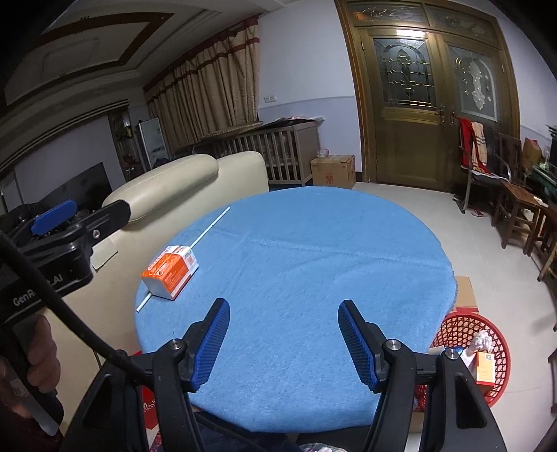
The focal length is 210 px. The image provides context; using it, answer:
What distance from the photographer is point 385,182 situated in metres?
2.442

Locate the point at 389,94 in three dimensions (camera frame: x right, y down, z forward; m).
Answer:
(1.238, -1.745, 1.777)

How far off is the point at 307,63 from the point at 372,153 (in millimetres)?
1442

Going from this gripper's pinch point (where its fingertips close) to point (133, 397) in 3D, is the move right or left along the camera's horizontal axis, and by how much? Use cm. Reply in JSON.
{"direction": "left", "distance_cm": 6.0}

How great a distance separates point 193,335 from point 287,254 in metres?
0.454

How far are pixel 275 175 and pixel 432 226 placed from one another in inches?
69.29

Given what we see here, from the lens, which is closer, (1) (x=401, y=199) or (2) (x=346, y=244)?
(2) (x=346, y=244)

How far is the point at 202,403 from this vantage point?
243 millimetres

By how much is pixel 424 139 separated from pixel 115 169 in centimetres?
501.4

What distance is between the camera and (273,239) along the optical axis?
60.2 cm

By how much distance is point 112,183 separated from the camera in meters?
3.009

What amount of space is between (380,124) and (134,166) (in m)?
4.357

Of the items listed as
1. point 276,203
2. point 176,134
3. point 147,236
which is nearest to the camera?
point 147,236

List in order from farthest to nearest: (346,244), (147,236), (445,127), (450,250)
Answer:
(445,127), (450,250), (147,236), (346,244)

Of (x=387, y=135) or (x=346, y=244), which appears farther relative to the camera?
(x=387, y=135)

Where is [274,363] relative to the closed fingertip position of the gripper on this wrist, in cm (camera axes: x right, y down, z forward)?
(-1.3, 14.8, 16.7)

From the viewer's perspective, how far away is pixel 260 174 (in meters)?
1.131

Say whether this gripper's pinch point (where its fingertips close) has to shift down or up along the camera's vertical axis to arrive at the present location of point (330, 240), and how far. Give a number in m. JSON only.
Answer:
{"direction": "up", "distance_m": 0.050}

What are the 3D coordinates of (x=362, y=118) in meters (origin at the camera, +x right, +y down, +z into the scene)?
(0.961, -1.501, 2.079)

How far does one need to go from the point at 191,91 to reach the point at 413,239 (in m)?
3.912

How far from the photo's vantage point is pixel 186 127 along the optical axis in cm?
321.4

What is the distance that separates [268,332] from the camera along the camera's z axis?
350 millimetres

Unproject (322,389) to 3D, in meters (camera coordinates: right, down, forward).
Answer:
(0.058, 0.203, 0.247)

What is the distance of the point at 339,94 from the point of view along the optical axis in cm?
203.2

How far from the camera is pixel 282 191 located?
920 millimetres

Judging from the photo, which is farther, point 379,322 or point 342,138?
point 342,138

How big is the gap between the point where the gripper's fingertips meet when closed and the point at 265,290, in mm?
316
